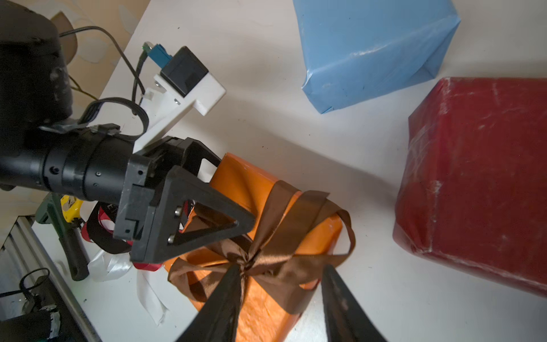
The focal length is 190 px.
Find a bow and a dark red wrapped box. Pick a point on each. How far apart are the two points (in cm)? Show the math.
Bow: pixel (255, 260), depth: about 16.3 cm
Dark red wrapped box: pixel (474, 177), depth: about 13.4 cm
Offset in the image plane: about 17.0 cm
Depth offset = 16.3 - 13.4 = 2.9 cm
Distance = sqrt(offset in the image plane^2 + depth offset^2) = sqrt(17.0^2 + 2.9^2) = 17.2 cm
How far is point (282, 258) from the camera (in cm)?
15.6
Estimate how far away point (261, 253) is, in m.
0.161
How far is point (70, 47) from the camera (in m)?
0.480
